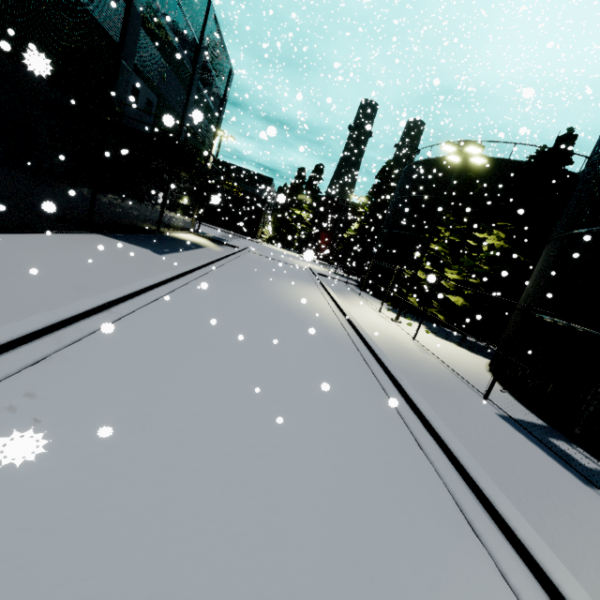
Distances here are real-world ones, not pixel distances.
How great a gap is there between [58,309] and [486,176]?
25.0 metres

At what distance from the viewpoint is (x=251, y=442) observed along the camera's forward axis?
14.1 ft

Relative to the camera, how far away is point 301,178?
6038cm

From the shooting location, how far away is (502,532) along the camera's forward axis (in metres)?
4.05

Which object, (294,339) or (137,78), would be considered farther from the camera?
(137,78)

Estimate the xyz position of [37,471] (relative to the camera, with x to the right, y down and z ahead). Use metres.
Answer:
(-2.60, 1.69, 2.96)

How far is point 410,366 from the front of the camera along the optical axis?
10.8 metres

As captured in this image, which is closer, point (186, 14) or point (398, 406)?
point (398, 406)

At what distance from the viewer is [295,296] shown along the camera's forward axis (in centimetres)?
1602

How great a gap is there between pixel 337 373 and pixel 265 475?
4202 millimetres

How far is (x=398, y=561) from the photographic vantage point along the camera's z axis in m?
3.27

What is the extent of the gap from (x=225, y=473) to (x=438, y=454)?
3918 millimetres

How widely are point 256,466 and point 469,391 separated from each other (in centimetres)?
818

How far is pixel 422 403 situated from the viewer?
22.5ft

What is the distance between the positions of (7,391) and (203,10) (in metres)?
24.6

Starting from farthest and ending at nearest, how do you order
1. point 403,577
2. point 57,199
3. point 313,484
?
point 57,199
point 313,484
point 403,577

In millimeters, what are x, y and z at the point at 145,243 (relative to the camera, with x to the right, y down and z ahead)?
(-8378, -3081, 16297)

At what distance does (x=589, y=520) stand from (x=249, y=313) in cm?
909

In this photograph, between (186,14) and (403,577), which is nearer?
(403,577)

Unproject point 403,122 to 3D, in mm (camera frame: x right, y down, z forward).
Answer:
(3067, -5260, 8883)

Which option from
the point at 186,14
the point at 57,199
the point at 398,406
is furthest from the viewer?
the point at 186,14

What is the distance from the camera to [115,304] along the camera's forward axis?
23.6 ft

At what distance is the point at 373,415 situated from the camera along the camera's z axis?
6207 mm
